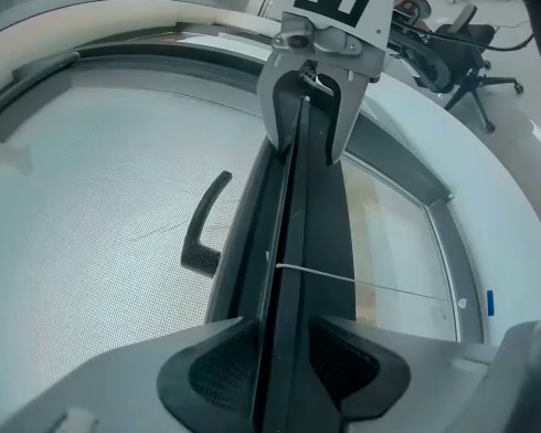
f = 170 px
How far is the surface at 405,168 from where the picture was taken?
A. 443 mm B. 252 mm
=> A.
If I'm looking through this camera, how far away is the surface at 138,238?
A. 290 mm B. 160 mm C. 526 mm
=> B.
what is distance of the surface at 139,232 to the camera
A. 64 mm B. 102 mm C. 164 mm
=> C.
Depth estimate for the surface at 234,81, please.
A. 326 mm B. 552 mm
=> A.
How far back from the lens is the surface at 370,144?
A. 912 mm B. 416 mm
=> B.
